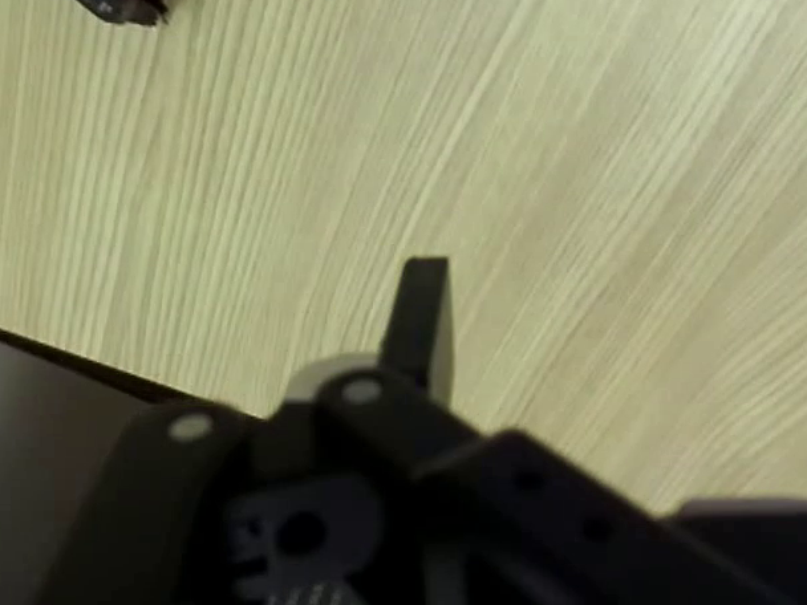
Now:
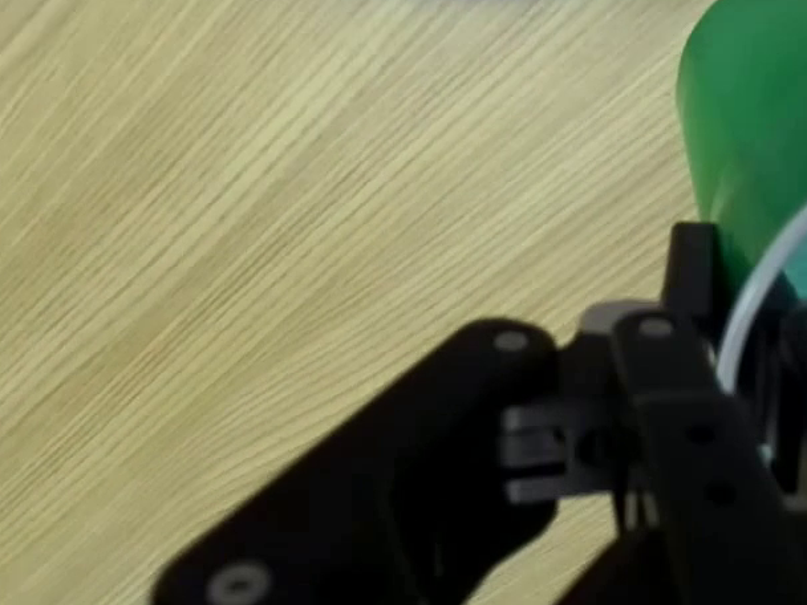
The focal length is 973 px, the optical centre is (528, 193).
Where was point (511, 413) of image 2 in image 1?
on the gripper
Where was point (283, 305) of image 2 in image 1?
[760, 201]
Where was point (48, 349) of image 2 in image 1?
[571, 286]
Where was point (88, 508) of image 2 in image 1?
[623, 422]
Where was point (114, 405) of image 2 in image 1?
[631, 324]
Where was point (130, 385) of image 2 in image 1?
[641, 304]
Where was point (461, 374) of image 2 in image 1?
on the gripper
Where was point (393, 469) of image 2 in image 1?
on the gripper
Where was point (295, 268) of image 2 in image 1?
[766, 164]
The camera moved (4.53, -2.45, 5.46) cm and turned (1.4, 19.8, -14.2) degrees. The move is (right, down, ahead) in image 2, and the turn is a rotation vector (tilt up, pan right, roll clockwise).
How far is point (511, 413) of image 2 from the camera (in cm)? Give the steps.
Match in image 1: it moves with the camera, so can't triangulate
Depth by eye: about 11.5 cm
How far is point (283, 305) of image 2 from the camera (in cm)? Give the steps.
Match in image 1: (760, 201)
Lens distortion: small
Without the rotation = (760, 201) rotated by (-1.4, -19.8, 14.2) degrees = (411, 239)
Shift in x = 411 - 283 = 128 px
Pixels from centre = 411 - 528 = -117 px
Depth = (focal length * move right - pixels from centre * move ahead) / shift = (973 * 4.53 - (-117) * 5.46) / 128 = (4407.69 - (-638.82)) / 128 = 5046.51 / 128 = 39.4 cm
